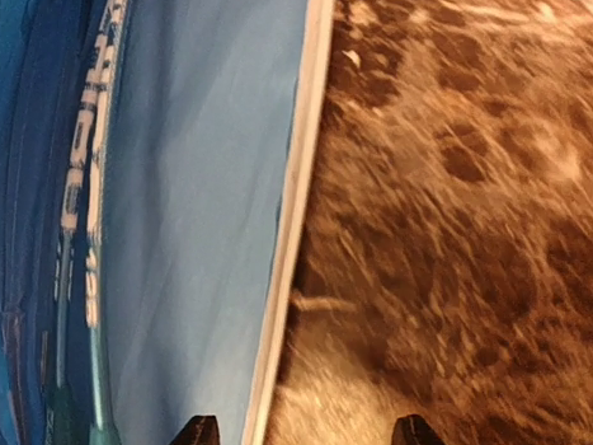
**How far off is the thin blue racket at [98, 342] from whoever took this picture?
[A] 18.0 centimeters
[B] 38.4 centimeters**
A

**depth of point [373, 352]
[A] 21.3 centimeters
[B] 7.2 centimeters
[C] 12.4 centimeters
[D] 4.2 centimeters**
C

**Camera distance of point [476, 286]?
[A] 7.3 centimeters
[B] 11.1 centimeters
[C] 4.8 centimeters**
B

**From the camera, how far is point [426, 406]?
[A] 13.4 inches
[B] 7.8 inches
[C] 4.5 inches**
C

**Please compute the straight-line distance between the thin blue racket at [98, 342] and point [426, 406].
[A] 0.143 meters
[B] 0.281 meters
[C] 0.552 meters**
A

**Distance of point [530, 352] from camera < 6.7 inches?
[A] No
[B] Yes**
B

